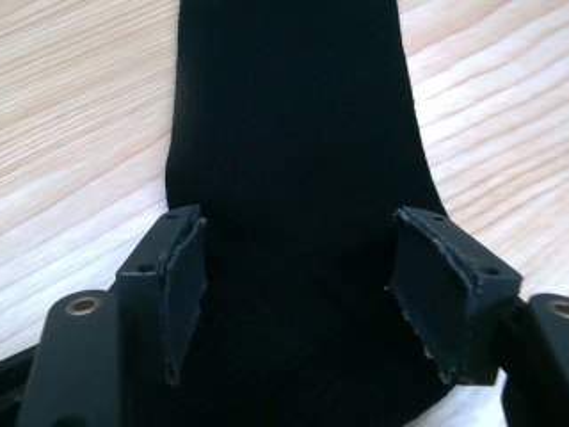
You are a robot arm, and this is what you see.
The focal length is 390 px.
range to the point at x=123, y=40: 6 in
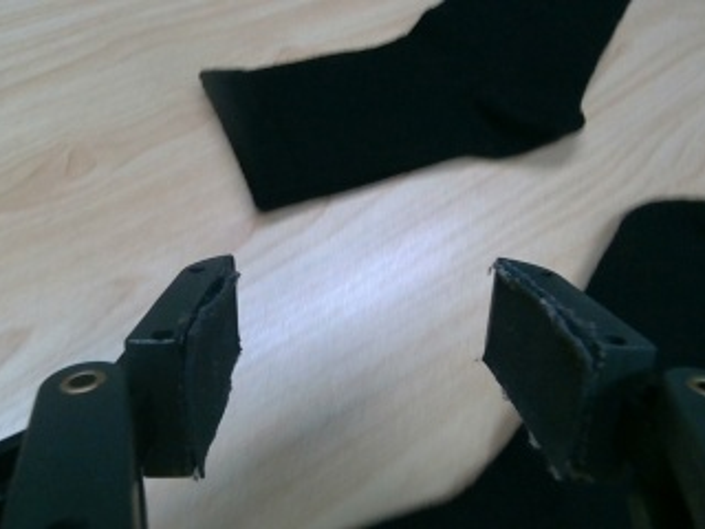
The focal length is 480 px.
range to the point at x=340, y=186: 7 in
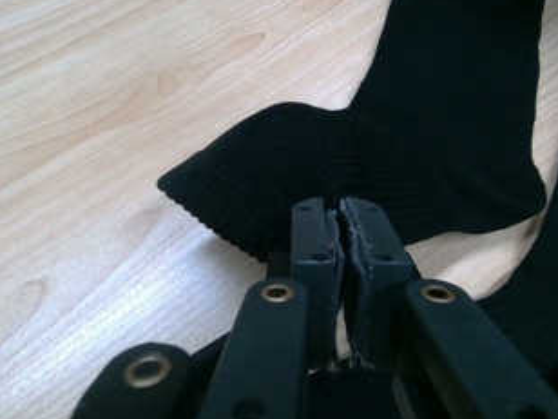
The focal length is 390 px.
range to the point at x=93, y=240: 6 in
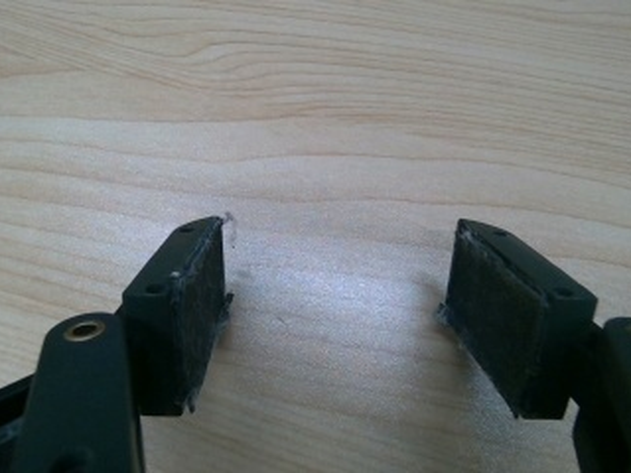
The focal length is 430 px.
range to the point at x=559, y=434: 4 in
